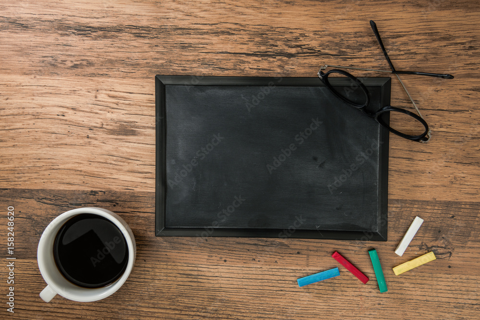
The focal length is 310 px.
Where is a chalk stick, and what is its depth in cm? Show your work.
Position in the image: (318, 277)
Edge pixels: (298, 283), (339, 271)
Size in pixels = sqrt((339 - 298)**2 + (283 - 271)**2) = 43 px
True size ~ 4.9 cm
Distance = focal length * true size / size in pixels = 310 * 4.9 / 43 = 35.3 cm
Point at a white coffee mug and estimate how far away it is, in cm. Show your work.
Position in the image: (55, 273)
Edge pixels: (40, 293), (127, 225)
Size in pixels = sqrt((127 - 40)**2 + (293 - 225)**2) = 110 px
True size ~ 11.2 cm
Distance = focal length * true size / size in pixels = 310 * 11.2 / 110 = 31.6 cm
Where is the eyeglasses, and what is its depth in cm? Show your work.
Position in the image: (385, 113)
Edge pixels: (324, 65), (430, 132)
Size in pixels = sqrt((430 - 324)**2 + (132 - 65)**2) = 125 px
True size ~ 13.8 cm
Distance = focal length * true size / size in pixels = 310 * 13.8 / 125 = 34.2 cm
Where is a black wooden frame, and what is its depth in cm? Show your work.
Position in the image: (264, 232)
Edge pixels: (157, 140), (387, 184)
Size in pixels = sqrt((387 - 157)**2 + (184 - 140)**2) = 234 px
True size ~ 26.0 cm
Distance = focal length * true size / size in pixels = 310 * 26.0 / 234 = 34.4 cm
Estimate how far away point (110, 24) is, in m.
0.350
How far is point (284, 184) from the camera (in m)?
0.345
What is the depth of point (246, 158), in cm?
34.5
